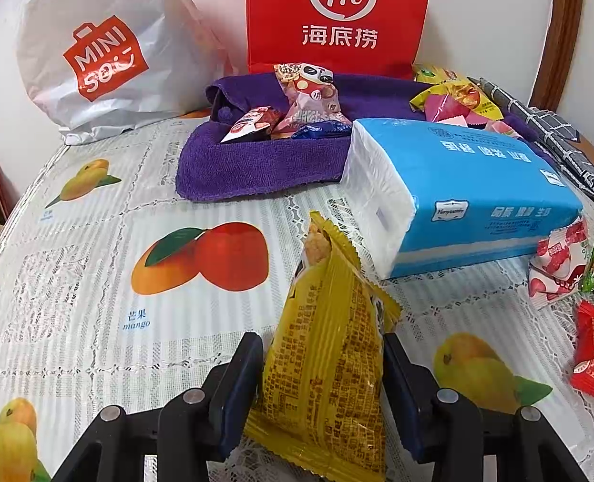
Input: What depth would a depth sensor at the camera report for pixel [508, 129], in mm? Answer in JSON.
Output: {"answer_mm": 227}
Input: how far past pixel [407, 203] is pixel [219, 166], depth-wise
(in mm) Answer in JSON.
Output: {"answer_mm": 63}
Input: What's the as-the-crow-flies distance from pixel [407, 203] to pixel [532, 397], in mm? Answer in JSON.
Output: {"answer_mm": 119}
Input: Find the depth of pixel [532, 397]. (in mm) Answer in JSON.
Output: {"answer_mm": 95}
Input: Is the distance from the camera to pixel [337, 352] smaller than the distance from the camera to pixel [495, 290]? Answer in JSON.
Output: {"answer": true}
Input: Give me the direct distance from pixel [508, 129] to pixel [117, 138]. (in mm) Answer in JSON.
Output: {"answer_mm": 434}
Input: What's the distance from my viewpoint to pixel [117, 138], in mm? Answer in JSON.
Output: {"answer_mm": 289}
